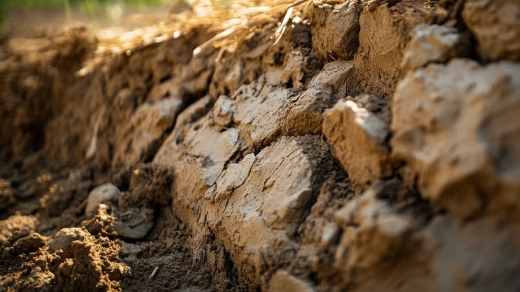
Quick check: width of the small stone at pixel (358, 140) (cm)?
About 4.6 cm.
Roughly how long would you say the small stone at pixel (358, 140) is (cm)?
About 6.8 cm.
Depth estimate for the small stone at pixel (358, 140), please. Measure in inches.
About 17.3 in.
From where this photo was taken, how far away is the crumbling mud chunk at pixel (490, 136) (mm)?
About 364 mm.
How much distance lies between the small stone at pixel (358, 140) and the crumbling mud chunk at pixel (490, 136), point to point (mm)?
About 108 mm.
